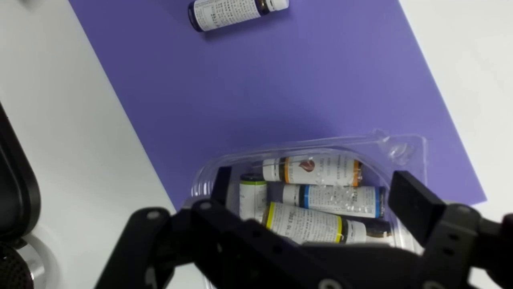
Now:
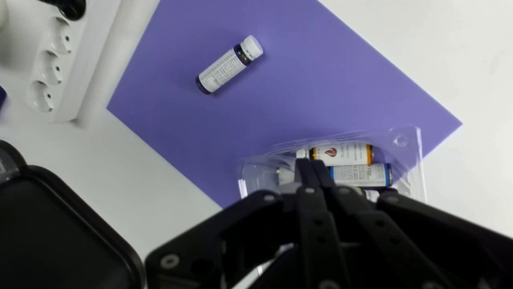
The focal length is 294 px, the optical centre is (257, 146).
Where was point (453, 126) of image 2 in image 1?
[477, 197]
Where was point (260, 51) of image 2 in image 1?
[285, 4]
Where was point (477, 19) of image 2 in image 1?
out of view
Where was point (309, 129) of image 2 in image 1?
[304, 127]
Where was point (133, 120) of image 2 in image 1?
[96, 28]
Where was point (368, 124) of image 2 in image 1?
[376, 150]
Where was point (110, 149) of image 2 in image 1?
[56, 54]
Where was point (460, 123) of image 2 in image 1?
[484, 197]
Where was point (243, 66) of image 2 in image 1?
[256, 14]
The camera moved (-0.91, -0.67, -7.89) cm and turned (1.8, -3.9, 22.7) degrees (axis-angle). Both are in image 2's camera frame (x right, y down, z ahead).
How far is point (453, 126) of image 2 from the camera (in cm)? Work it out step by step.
Match in image 1: (477, 197)
Lens distortion: small
Without the rotation = (477, 197) rotated by (-1.8, 3.9, -22.7) degrees = (515, 111)
Parallax in x = 515 − 453 = 62 px
Pixels from centre = 515 − 257 = 258 px
Depth = (focal length × move right − pixels from centre × move ahead) / parallax = (294 × (-0.91) − 258 × (-7.89)) / 62 = (-267.54 − (-2035.62)) / 62 = 1768.08 / 62 = 28.5 cm
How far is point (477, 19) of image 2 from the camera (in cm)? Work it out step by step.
Match in image 1: out of view, so can't triangulate
Depth by eye ≈ 26.0 cm
